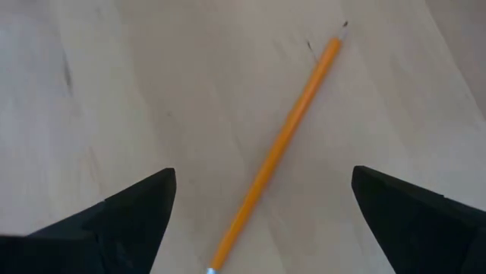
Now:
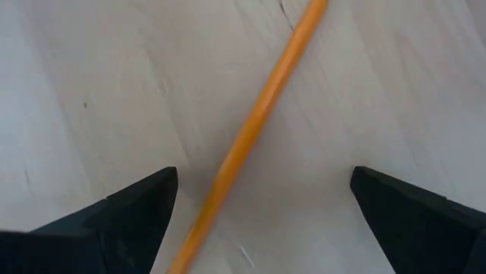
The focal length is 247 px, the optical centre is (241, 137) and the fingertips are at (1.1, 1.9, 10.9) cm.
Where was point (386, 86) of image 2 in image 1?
[387, 105]
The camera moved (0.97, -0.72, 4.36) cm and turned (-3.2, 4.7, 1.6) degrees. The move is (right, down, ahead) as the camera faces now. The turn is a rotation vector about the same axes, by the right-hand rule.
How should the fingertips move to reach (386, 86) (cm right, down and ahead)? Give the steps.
In image 1: (387, 105)
Lens distortion: small
Without the rotation = (387, 105) rotated by (3.2, -4.7, -1.6) degrees = (361, 89)
Disparity in x = 361 − 386 = -25 px
Pixels from centre = 361 − 241 = 120 px
Depth = (focal length × move right − pixels from centre × move ahead) / disparity = (247 × 0.97 − 120 × 4.36) / (-25) = (239.59 − 523.2) / (-25) = -283.61 / (-25) = 11.3 cm
Right of the camera = (x − centre x) × depth / focal length = (386 − 241) × 11.3 / 247 = 6.6 cm
Down from the camera = (y − centre y) × depth / focal length = (86 − 137) × 11.3 / 247 = -2.3 cm
From the fingertips = (right, down, depth) − fingertips = (6.6, -2.3, 11.3) − (1.1, 1.9, 10.9) = (5.5, -4.2, 0.4) cm
Is that point where the fingertips would close? no
